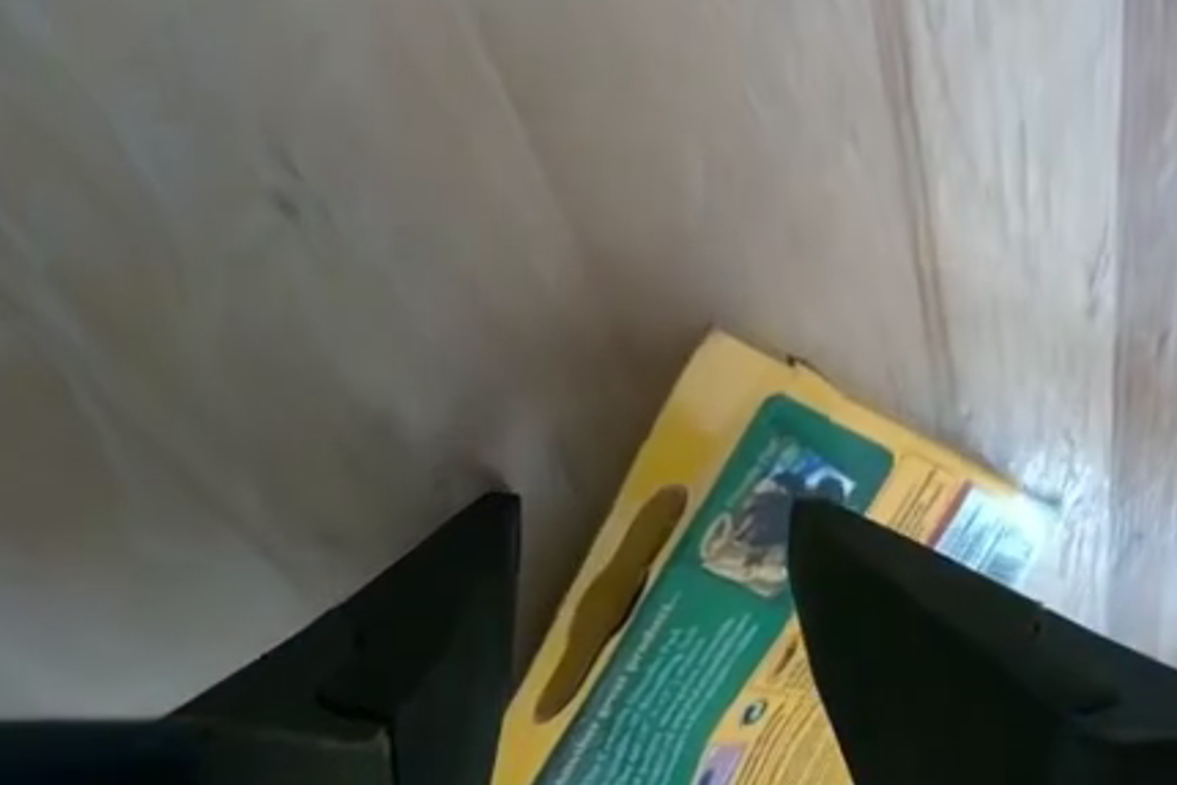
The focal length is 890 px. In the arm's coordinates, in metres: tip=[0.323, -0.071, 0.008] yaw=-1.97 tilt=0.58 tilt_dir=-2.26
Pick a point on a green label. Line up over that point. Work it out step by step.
Green label: at (715, 608)
Where the gripper would land: (628, 502)
Offset right in the image ≈ 0.012 m
Offset up in the image ≈ -0.022 m
Image right, in the arm's axes = (cos(yaw), sin(yaw)) = (cos(-1.97), sin(-1.97)) = (-0.389, -0.921)
Image up, in the arm's axes = (-sin(yaw), cos(yaw)) = (0.921, -0.389)
Move = offset right × image right + offset up × image up = 0.012 × (-0.389, -0.921) + (-0.022) × (0.921, -0.389) = (-0.025, -0.002) m
New position = tip + move = (0.323, -0.071) + (-0.025, -0.002) = (0.298, -0.073) m
Length of the move = √((-0.025)² + (-0.002)²) = 0.025 m
Already lined up (within 0.02 m)? 0.025 ≥ 0.02, so no
